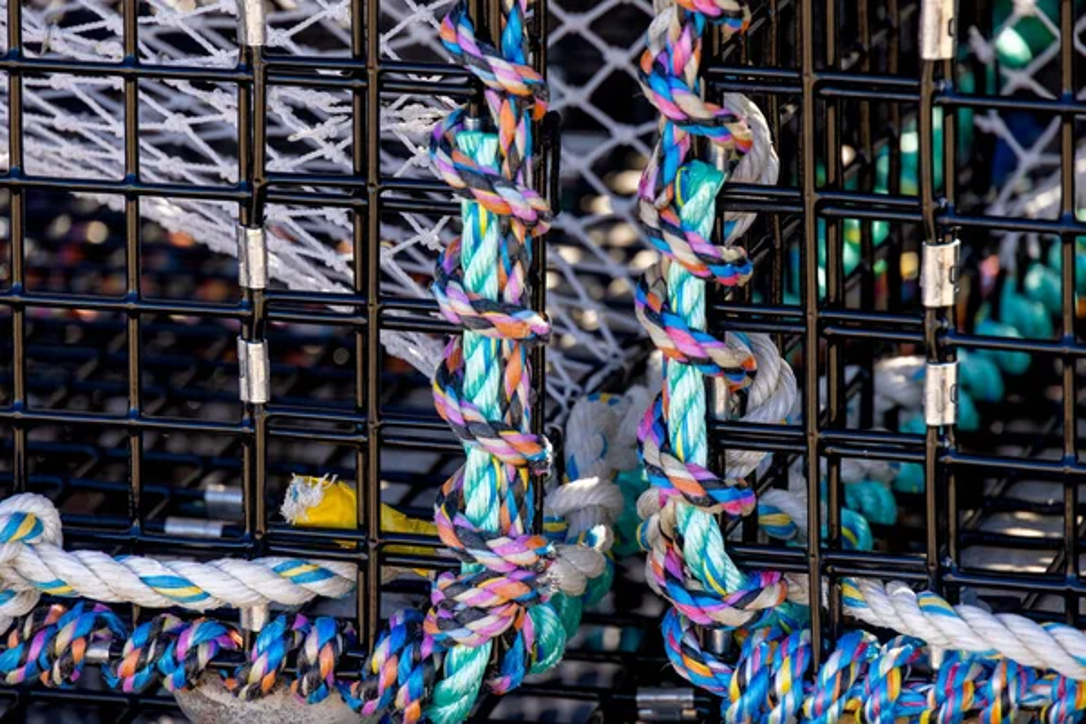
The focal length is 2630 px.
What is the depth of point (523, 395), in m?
0.863
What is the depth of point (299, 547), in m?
0.900
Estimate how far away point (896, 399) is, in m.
1.154
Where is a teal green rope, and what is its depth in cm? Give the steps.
Location: (694, 386)
Opposite edges: (690, 161), (704, 581)
Span in pixels = √((704 − 690)² + (581 − 161)²) = 420 px
Physical span ≈ 13.7 cm
Distance from the camera = focal length × physical span / span in pixels = 2630 × 13.7 / 420 = 85.8 cm
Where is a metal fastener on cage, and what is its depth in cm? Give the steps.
Location: (940, 274)
Opposite edges: (936, 306), (943, 245)
Span in pixels = √((943 − 936)² + (306 − 245)²) = 61 px
Physical span ≈ 2.0 cm
Distance from the camera = focal length × physical span / span in pixels = 2630 × 2.0 / 61 = 86.2 cm
